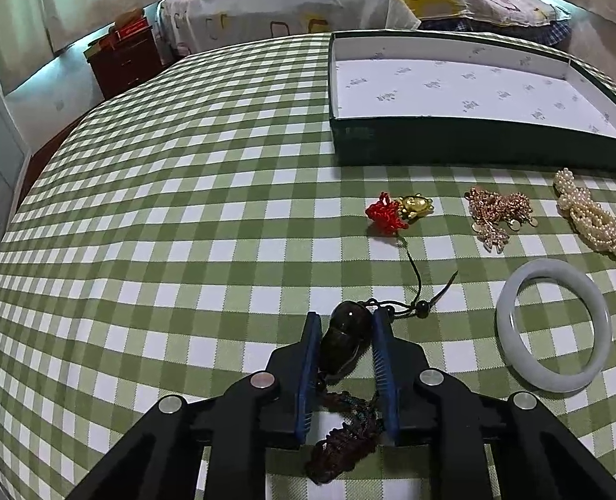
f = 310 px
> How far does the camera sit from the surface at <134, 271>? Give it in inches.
Depth: 7 inches.
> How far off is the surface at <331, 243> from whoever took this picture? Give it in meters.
Somewhere near 0.16 meters.
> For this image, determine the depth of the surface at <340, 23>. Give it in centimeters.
Looks like 56 centimeters.
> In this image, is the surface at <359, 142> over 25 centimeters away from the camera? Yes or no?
No.
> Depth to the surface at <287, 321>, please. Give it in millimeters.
Roughly 137 millimeters from the viewpoint.
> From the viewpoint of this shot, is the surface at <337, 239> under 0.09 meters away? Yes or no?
No.
